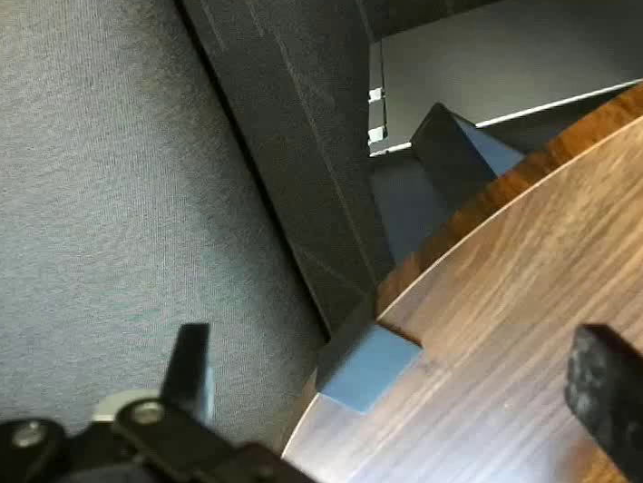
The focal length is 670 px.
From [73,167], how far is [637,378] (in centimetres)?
96.4

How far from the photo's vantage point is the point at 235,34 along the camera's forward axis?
129.4cm

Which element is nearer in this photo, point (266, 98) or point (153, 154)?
point (153, 154)

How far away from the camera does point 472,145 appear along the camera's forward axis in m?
0.641

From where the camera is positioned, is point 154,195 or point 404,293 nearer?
point 404,293

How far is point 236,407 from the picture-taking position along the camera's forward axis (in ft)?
3.981

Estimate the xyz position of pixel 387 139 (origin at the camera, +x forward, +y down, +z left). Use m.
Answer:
(0.791, -0.118, -0.076)

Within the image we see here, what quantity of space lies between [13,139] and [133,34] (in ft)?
0.780

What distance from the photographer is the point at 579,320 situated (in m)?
0.290

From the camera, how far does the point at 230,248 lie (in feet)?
3.649

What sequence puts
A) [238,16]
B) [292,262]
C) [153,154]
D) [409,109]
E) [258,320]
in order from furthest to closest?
[292,262]
[238,16]
[258,320]
[153,154]
[409,109]

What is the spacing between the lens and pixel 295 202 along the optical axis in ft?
4.787

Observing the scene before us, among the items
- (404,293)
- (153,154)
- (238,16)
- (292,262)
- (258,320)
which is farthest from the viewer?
(292,262)

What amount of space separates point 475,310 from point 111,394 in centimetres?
104.7

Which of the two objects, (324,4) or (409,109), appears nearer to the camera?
(409,109)

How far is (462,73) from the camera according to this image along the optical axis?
2.930 ft

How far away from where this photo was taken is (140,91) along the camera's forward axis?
0.977 metres

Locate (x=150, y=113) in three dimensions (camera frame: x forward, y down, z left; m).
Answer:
(0.991, -0.191, 0.258)

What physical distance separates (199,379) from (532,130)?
63.5cm

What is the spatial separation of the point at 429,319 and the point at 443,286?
1.8cm

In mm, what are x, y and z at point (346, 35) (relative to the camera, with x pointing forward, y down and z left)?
(1284, -386, -45)

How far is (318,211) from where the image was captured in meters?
1.468

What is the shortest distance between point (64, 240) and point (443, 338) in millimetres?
876
